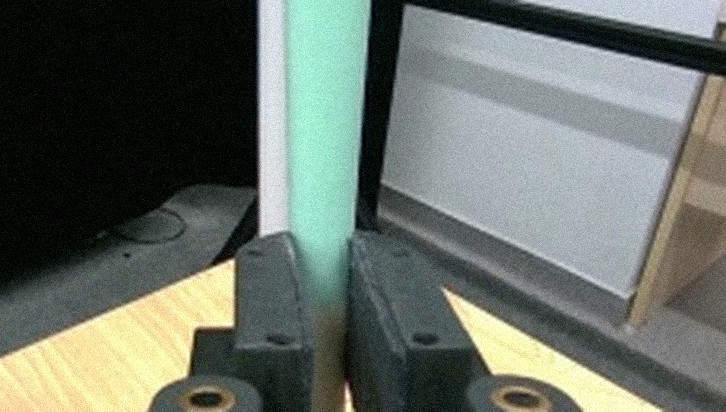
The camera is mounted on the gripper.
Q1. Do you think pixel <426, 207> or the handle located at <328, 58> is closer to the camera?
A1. The handle located at <328, 58>

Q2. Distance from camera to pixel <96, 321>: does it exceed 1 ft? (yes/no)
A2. Yes

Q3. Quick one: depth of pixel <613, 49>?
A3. 3.7 ft

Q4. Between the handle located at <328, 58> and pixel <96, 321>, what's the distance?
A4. 1.9 ft

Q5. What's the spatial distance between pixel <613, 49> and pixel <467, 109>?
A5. 2.2 ft

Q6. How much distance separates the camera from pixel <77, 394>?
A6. 1.7 ft

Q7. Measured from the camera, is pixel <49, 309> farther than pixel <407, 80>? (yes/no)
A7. No

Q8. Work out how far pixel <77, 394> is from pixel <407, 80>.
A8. 4.9 ft

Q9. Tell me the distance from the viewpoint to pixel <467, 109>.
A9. 5.9 ft

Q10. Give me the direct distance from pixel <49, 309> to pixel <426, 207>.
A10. 3.4 ft

